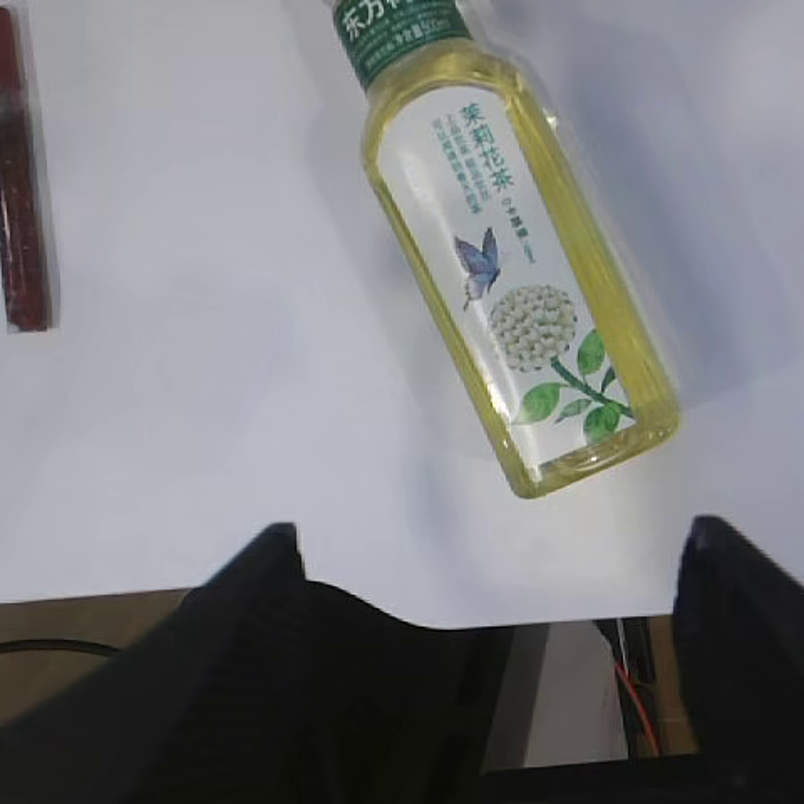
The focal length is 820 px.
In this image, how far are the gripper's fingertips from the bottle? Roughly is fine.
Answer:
14 centimetres
